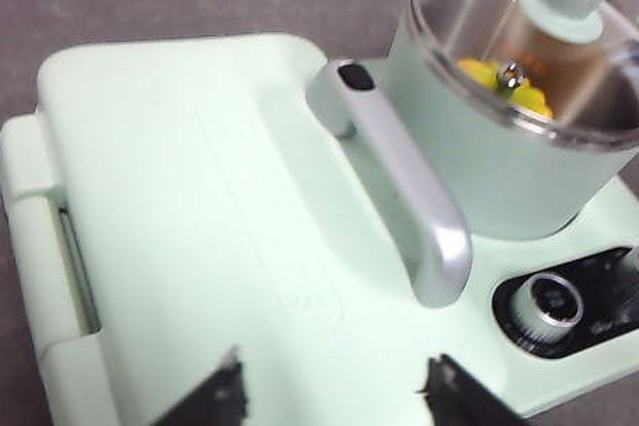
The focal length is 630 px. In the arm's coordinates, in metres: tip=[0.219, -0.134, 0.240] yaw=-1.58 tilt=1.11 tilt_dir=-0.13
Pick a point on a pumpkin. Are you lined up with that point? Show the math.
Pumpkin: at (499, 74)
Going straight down, the gripper lands: below the image
Error right in the image ≈ 0.112 m
Error up in the image ≈ 0.247 m
Image right, in the arm's axes = (cos(yaw), sin(yaw)) = (cos(-1.58), sin(-1.58)) = (-0.009, -1.000)
Image up, in the arm's axes = (-sin(yaw), cos(yaw)) = (1.000, -0.009)
Move = error right * image right + error up * image up = 0.112 * (-0.009, -1.000) + 0.247 * (1.000, -0.009) = (0.246, -0.114) m
Goal = tip + move = (0.219, -0.134) + (0.246, -0.114) = (0.465, -0.248) m
Distance to move = sqrt(0.246^2 + (-0.114)^2) = 0.271 m
Lined up (within 0.02 m)? 0.271 >= 0.02, so no
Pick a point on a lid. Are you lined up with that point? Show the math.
Lid: at (541, 55)
Going straight down, the gripper lands: below the image
Error right in the image ≈ 0.132 m
Error up in the image ≈ 0.251 m
Image right, in the arm's axes = (cos(yaw), sin(yaw)) = (cos(-1.58), sin(-1.58)) = (-0.009, -1.000)
Image up, in the arm's axes = (-sin(yaw), cos(yaw)) = (1.000, -0.009)
Move = error right * image right + error up * image up = 0.132 * (-0.009, -1.000) + 0.251 * (1.000, -0.009) = (0.250, -0.134) m
Goal = tip + move = (0.219, -0.134) + (0.250, -0.134) = (0.469, -0.268) m
Distance to move = sqrt(0.250^2 + (-0.134)^2) = 0.284 m
Lined up (within 0.02 m)? 0.284 >= 0.02, so no
